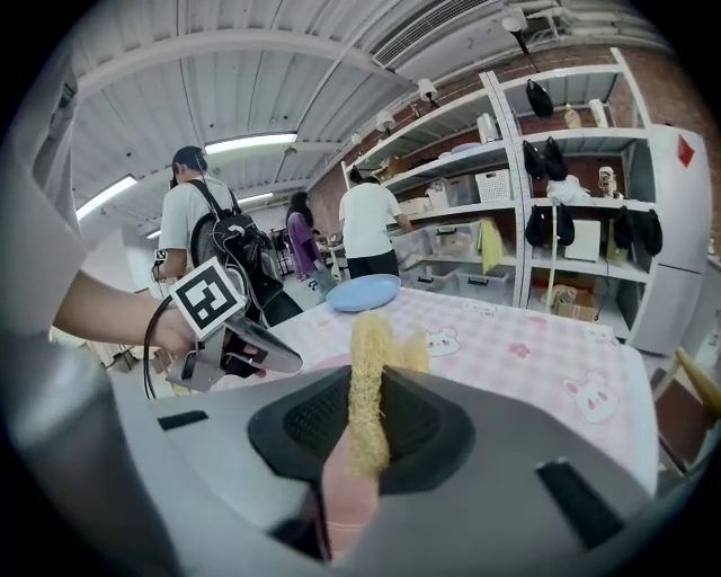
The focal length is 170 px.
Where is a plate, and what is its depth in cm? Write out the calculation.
Location: (364, 293)
Edge pixels: (327, 301), (399, 285)
Size in pixels = √((399 − 327)² + (301 − 285)²) = 74 px
Real size ≈ 23.9 cm
Distance from the camera = focal length × real size ÷ size in pixels = 170 × 23.9 ÷ 74 = 54.9 cm
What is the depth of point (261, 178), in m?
3.396
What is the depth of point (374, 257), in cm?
133.4
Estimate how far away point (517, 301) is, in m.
1.073
